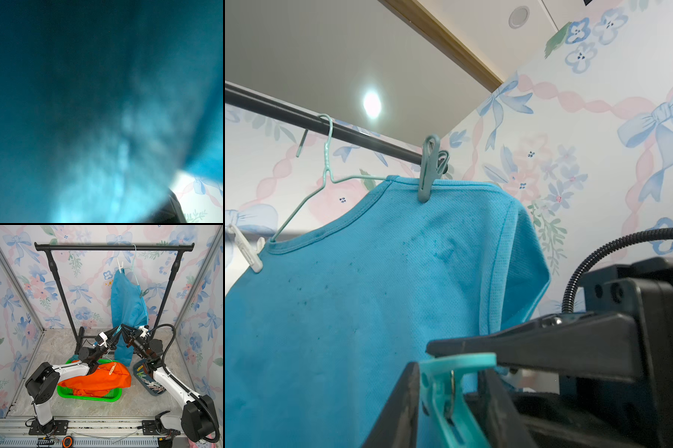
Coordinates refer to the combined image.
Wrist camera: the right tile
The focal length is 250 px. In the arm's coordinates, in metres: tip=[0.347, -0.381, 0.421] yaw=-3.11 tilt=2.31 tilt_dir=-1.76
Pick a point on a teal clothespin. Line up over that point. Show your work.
Teal clothespin: pixel (438, 388)
Where the gripper would land: (454, 391)
Gap right in the image ~ -0.005 m
Gap up in the image ~ -0.003 m
Image right, in the arm's axes = (cos(yaw), sin(yaw)) = (cos(-3.11), sin(-3.11)) = (-1.000, -0.032)
Image up, in the arm's axes = (-sin(yaw), cos(yaw)) = (0.032, -1.000)
Move = gap right * image right + gap up * image up = -0.005 * (-1.000, -0.032) + (-0.003) * (0.032, -1.000) = (0.005, 0.003) m
Goal = tip + move = (0.347, -0.381) + (0.005, 0.003) = (0.352, -0.378) m
Length of the move = sqrt(0.005**2 + 0.003**2) = 0.006 m
Already lined up (within 0.02 m)? 0.006 < 0.02, so yes
